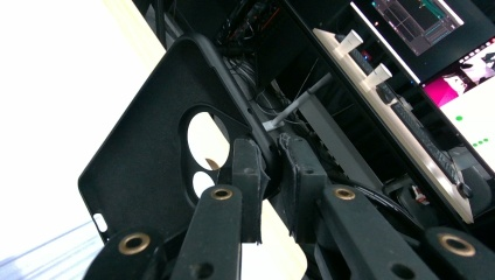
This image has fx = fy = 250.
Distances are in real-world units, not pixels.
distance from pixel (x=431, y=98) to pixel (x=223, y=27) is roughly 49.7 inches
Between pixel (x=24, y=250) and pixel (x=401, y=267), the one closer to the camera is pixel (x=401, y=267).
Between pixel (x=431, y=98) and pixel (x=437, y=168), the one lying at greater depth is pixel (x=431, y=98).
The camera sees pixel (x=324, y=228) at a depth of 2.9 inches.
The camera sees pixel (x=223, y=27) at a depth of 65.1 inches.
